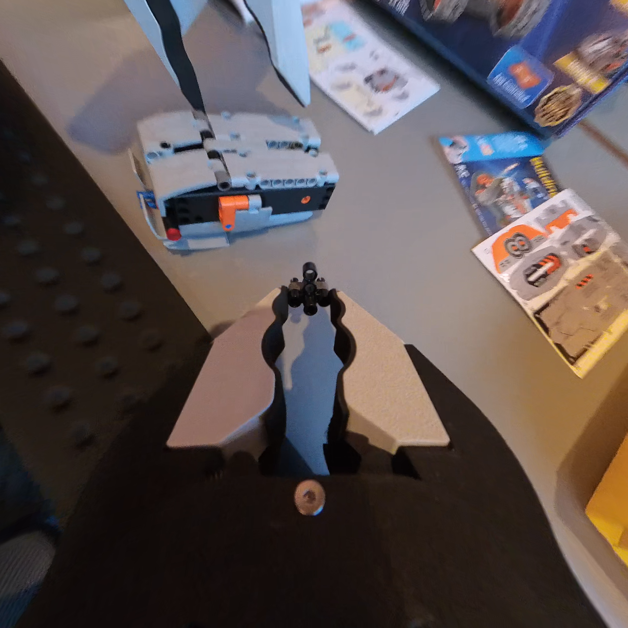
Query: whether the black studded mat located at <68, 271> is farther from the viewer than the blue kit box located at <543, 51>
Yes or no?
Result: No
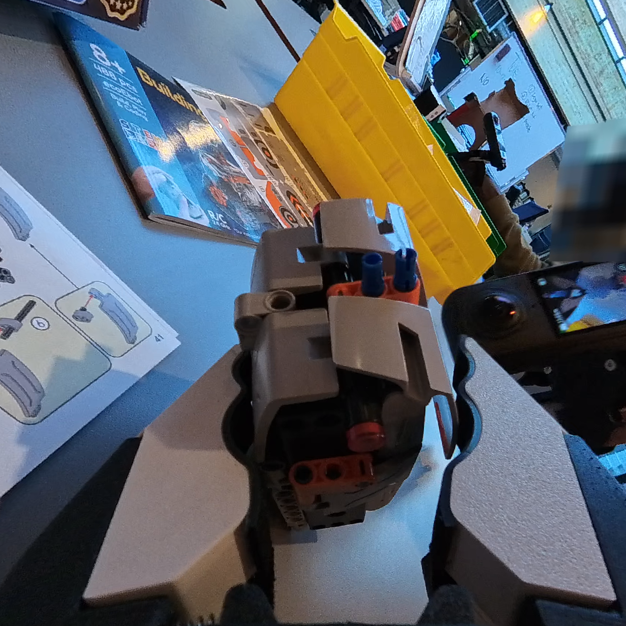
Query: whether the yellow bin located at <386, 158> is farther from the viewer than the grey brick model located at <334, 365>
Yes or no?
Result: Yes
